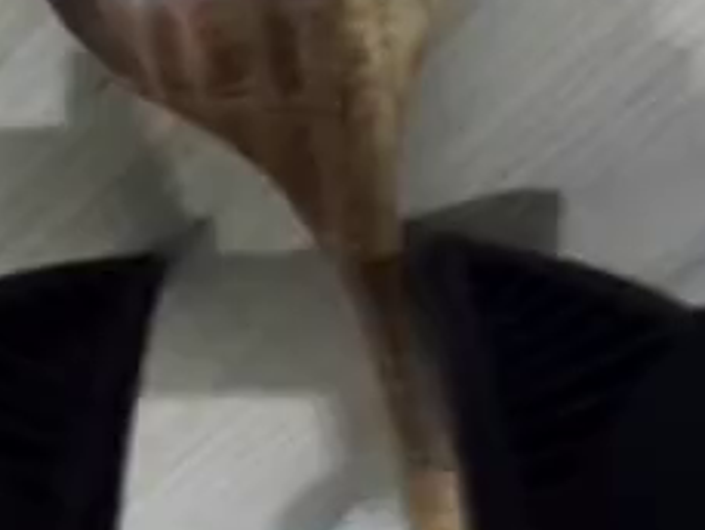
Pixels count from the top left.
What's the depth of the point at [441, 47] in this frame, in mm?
Approx. 192 mm.

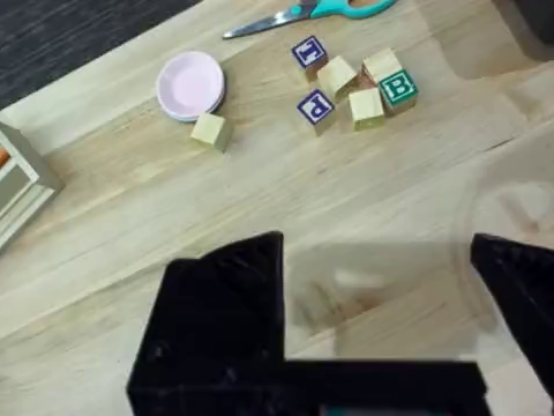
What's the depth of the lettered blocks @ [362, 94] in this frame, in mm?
Approx. 419 mm.

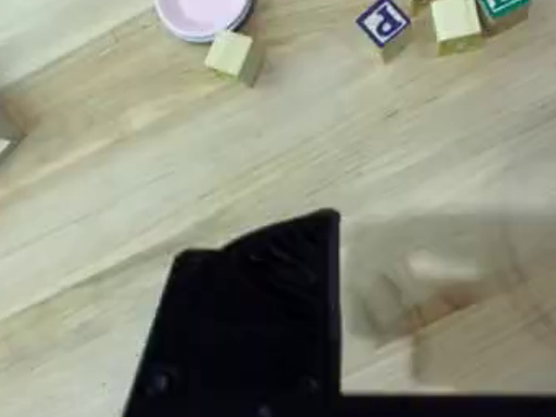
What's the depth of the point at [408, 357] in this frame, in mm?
Approx. 404 mm.

